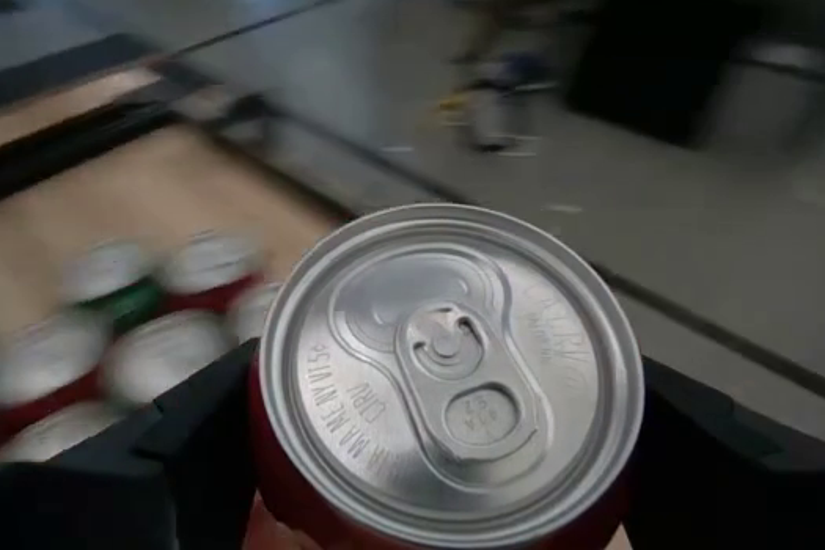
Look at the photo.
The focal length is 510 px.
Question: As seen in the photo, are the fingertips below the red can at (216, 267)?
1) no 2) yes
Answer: 2

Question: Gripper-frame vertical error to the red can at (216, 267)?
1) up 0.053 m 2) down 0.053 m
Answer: 2

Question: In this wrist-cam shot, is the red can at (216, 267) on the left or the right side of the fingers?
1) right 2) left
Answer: 2

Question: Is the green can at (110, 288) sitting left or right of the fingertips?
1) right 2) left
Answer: 2

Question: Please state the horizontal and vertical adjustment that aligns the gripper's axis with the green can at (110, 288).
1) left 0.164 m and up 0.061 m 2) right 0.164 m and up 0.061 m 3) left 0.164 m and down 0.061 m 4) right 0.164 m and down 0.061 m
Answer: 3

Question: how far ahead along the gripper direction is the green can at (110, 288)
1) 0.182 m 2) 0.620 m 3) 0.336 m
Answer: 1

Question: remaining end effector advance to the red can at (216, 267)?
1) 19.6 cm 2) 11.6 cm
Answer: 1

